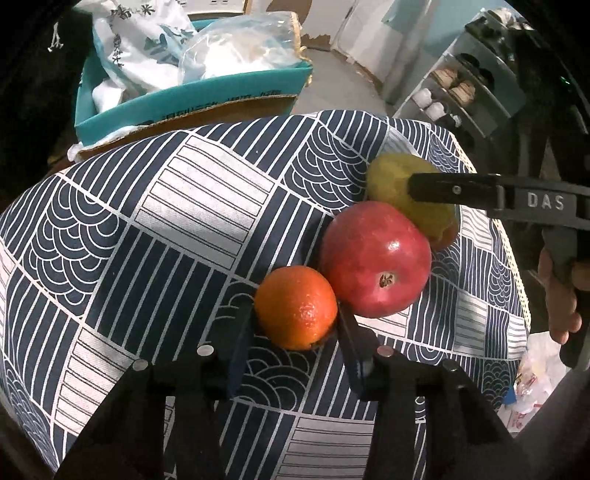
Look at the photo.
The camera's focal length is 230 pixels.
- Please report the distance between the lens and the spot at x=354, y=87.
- Approximately 102.2cm.
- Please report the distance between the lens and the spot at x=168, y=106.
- Approximately 20.1cm.
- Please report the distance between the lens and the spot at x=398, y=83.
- Approximately 93.4cm.
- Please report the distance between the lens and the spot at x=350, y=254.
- Approximately 11.0cm.
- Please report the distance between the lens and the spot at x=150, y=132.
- Approximately 21.5cm.
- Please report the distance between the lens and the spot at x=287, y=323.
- Approximately 10.1cm.
